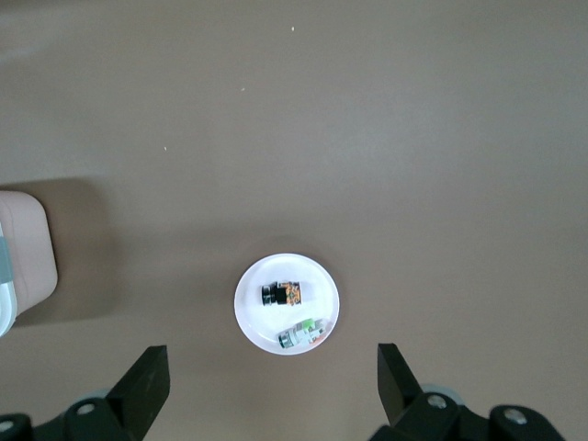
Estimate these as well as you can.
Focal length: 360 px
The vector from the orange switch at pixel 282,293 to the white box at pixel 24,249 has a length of 41.1 centimetres.
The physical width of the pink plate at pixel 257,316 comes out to 18.5 centimetres.
